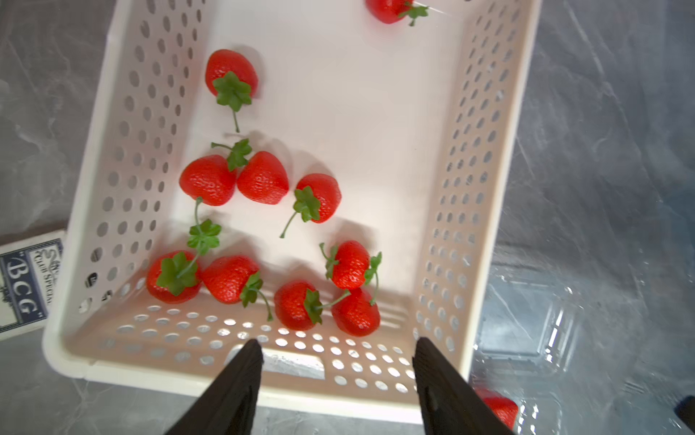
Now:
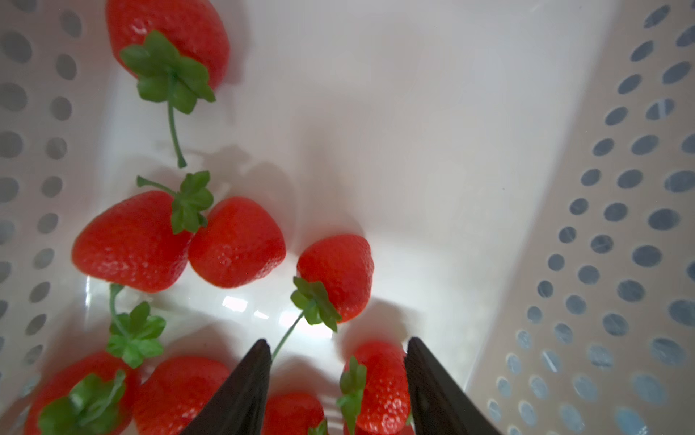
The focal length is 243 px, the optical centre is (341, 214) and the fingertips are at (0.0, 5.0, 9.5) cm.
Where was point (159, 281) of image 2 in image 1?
[221, 198]
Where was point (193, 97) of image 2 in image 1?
[240, 103]
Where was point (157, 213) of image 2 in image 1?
[220, 161]
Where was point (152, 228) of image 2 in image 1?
[218, 168]
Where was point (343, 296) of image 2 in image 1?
[322, 202]
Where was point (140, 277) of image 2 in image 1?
[212, 194]
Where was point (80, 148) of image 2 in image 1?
[181, 129]
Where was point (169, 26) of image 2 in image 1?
[234, 69]
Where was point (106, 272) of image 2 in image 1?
[195, 190]
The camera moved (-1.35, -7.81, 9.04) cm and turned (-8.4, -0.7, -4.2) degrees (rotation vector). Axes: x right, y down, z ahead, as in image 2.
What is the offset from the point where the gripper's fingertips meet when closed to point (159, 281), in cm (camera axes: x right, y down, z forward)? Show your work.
Same point in image 1: (221, 198)
Lens distortion: small
With the camera's turn undone = (221, 198) rotated by (8.4, 0.7, 4.2) degrees = (225, 153)
Shift in y = 153 - 281 = -128 px
Pixels from centre = 153 - 214 = -61 px
Depth = (focal length × move down - pixels from centre × move ahead) / shift = (243 × (-7.81) - (-61) × 9.04) / (-128) = (-1897.83 - (-551.44)) / (-128) = -1346.39 / (-128) = 10.5 cm
Right of the camera ≈ -7.8 cm
Down from the camera ≈ 2.7 cm
Offset = (right, down, depth) - fingertips = (-7.8, 2.7, 10.5) - (0.0, 5.0, 9.5) = (-7.8, -2.3, 1.0) cm
Is that point where the fingertips would close? no
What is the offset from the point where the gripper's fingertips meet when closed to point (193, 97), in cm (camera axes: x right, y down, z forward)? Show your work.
Same point in image 1: (240, 103)
Lens distortion: small
With the camera's turn undone = (240, 103) rotated by (8.4, 0.7, 4.2) degrees = (245, 49)
Shift in x = 245 - 193 = 52 px
Pixels from centre = 245 - 341 = -96 px
Depth = (focal length × move right - pixels from centre × move ahead) / shift = (243 × (-1.35) - (-96) × 9.04) / 52 = (-328.05 - (-867.84)) / 52 = 539.79 / 52 = 10.4 cm
Right of the camera ≈ -6.3 cm
Down from the camera ≈ -4.7 cm
Offset = (right, down, depth) - fingertips = (-6.3, -4.7, 10.4) - (0.0, 5.0, 9.5) = (-6.3, -9.7, 0.9) cm
Is that point where the fingertips would close? no
